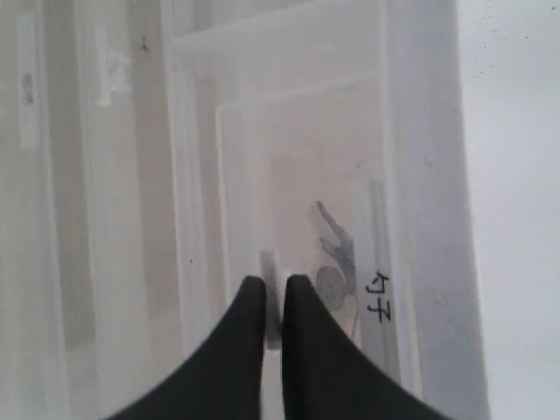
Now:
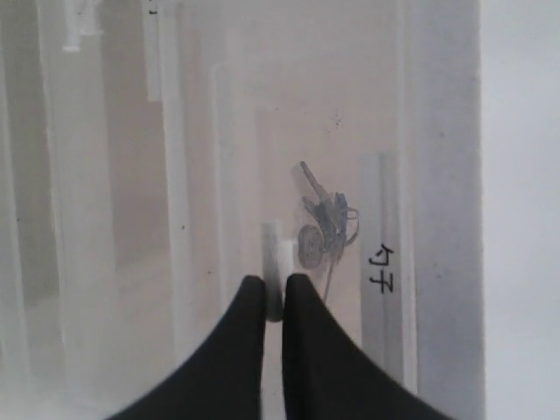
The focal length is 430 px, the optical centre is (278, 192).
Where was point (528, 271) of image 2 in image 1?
out of view
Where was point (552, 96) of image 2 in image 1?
out of view
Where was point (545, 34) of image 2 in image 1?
out of view
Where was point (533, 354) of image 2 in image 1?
out of view
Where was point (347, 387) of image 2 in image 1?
on the gripper
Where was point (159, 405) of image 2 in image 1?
on the gripper
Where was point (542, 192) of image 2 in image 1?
out of view
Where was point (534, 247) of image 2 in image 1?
out of view
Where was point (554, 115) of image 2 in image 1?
out of view
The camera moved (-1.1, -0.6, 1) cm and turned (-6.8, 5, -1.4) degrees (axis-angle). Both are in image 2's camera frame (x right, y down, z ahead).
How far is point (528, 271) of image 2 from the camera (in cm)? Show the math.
Match in image 1: out of view, so can't triangulate
Depth: about 50.9 cm
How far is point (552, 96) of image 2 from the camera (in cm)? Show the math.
Match in image 1: out of view, so can't triangulate
Depth: about 47.5 cm
